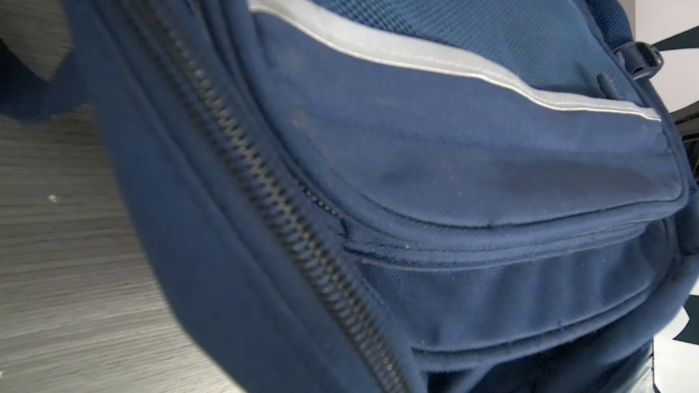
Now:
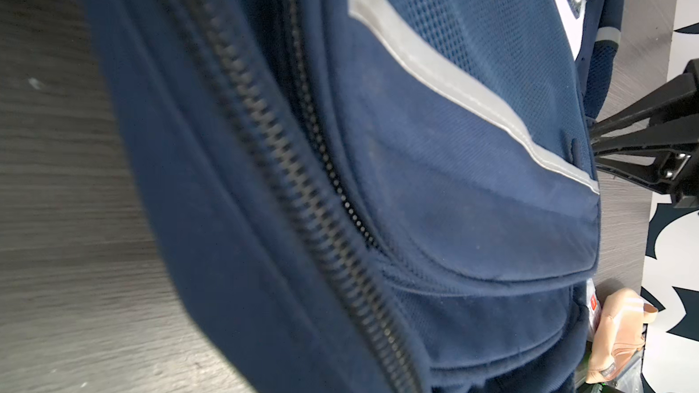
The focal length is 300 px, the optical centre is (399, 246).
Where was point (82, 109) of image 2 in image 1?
[90, 212]
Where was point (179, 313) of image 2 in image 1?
[172, 368]
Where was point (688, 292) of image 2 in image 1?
[689, 297]
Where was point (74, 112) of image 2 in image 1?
[83, 216]
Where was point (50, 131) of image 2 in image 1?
[65, 233]
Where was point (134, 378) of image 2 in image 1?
out of view
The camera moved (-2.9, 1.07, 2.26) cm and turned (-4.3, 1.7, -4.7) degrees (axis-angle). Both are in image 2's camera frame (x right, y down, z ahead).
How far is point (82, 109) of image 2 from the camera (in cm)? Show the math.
In image 1: (90, 212)
Lens distortion: small, but non-square pixels can throw off triangulation
Estimated depth ~ 11.2 cm
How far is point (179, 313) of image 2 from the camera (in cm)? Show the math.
In image 1: (172, 368)
Lens distortion: small, but non-square pixels can throw off triangulation
Estimated depth ~ 13.8 cm
